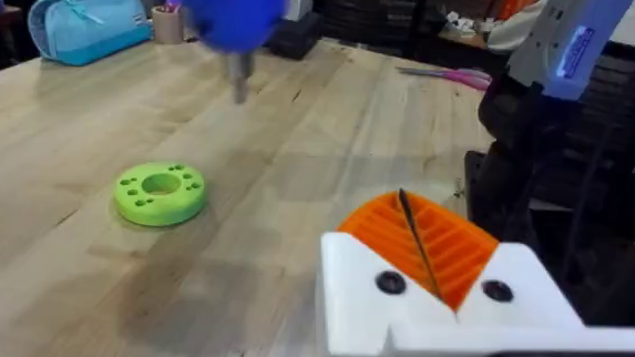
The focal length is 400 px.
Prompt: Tell me the width of the lime-green disc in the real world. Spell it out.
Response: eighty-nine millimetres

